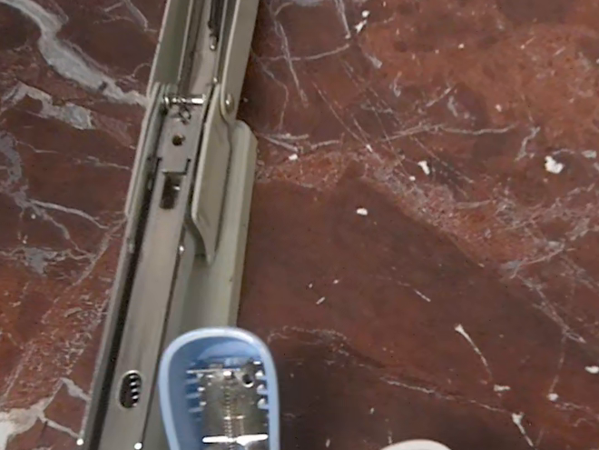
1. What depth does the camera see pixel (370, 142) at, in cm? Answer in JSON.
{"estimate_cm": 21.4}
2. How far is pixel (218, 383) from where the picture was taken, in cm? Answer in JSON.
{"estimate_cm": 14.8}
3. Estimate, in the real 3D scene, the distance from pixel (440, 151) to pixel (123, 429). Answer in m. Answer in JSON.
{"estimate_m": 0.129}
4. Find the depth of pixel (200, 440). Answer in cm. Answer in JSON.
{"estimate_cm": 14.8}
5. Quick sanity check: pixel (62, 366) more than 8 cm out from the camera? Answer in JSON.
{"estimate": true}
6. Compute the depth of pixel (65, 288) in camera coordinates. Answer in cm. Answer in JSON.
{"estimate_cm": 20.4}
